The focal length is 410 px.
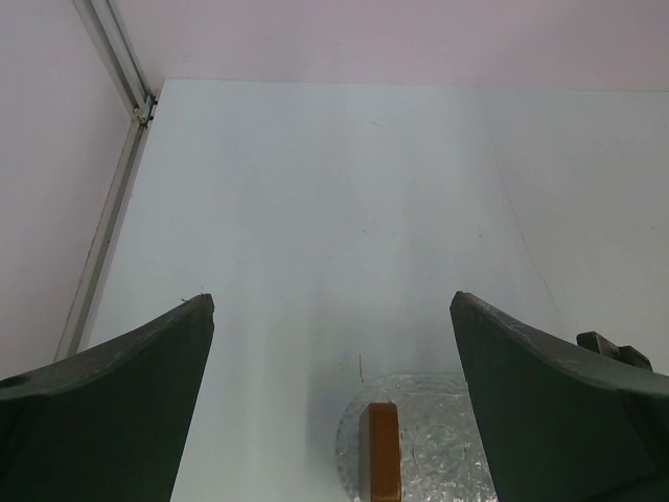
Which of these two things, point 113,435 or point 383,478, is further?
point 383,478

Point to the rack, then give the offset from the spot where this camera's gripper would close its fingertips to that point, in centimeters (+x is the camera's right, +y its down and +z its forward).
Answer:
[598, 343], offset (14.9, 3.3, 7.9)

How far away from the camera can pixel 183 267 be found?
40.1cm

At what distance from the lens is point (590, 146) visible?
1.684 feet

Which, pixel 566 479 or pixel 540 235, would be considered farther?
pixel 540 235

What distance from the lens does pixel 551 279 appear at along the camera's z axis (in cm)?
41.4

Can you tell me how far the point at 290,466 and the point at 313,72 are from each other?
1.501 ft

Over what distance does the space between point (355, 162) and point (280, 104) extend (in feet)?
0.441

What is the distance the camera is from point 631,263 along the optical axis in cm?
42.9

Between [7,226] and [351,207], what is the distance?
31.0 centimetres

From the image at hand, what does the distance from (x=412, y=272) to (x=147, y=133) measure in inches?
14.87

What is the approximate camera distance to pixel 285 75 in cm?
53.6

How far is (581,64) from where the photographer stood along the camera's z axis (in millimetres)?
531

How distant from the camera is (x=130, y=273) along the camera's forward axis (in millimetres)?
395

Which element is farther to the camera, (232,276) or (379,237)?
(379,237)

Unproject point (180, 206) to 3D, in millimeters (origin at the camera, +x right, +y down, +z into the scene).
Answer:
(-169, -51, 437)

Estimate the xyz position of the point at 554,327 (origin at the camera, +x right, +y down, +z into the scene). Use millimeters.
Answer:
(207, 70, 387)

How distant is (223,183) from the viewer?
1.494ft
